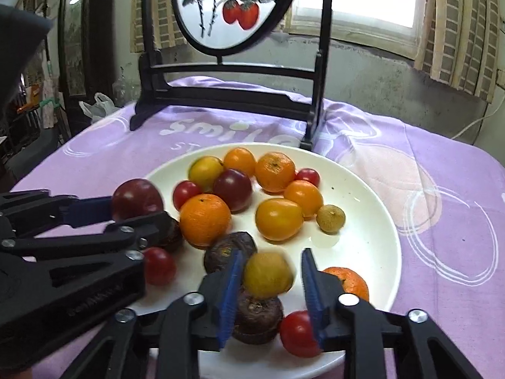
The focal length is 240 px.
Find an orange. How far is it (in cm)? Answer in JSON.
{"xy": [204, 215], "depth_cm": 18.1}
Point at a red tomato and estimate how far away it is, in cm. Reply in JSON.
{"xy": [299, 341], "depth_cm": 11.6}
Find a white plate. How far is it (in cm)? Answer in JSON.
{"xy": [367, 246], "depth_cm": 19.8}
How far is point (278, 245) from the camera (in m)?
0.20
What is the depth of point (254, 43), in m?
0.28
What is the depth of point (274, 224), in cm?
19.2
